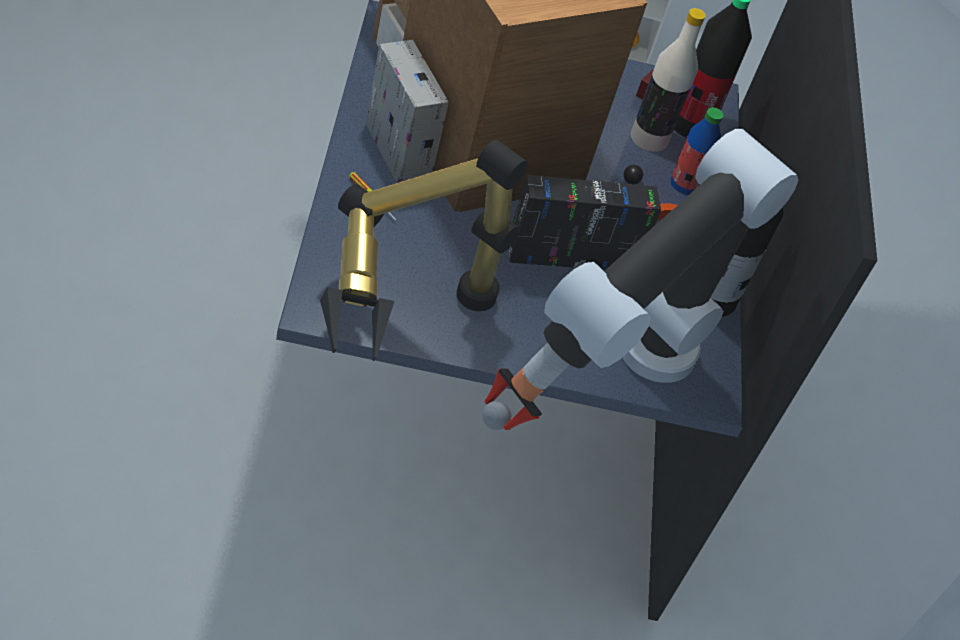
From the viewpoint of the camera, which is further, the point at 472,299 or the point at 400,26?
the point at 400,26

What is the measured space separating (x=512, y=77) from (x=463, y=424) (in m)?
0.950

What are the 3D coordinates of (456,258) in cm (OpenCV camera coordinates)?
(-4.0, -10.6, 239.2)

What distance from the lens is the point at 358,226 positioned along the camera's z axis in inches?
85.64

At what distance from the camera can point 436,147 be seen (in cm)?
243.6

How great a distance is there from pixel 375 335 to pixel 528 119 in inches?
19.77

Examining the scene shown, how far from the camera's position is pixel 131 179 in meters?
3.232

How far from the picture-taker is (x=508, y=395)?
3.040 meters

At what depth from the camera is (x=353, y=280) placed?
211.3 cm

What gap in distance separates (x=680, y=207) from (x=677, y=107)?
635 millimetres

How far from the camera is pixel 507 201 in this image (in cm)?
212.4

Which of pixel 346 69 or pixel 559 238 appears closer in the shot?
pixel 559 238

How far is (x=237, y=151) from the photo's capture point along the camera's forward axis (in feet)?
11.007

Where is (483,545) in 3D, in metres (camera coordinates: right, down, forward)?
(0.007, 0.451, 2.787)

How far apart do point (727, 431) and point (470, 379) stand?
1.414 feet

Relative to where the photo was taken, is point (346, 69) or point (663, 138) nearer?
point (663, 138)

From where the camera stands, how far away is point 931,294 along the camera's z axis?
11.484 ft
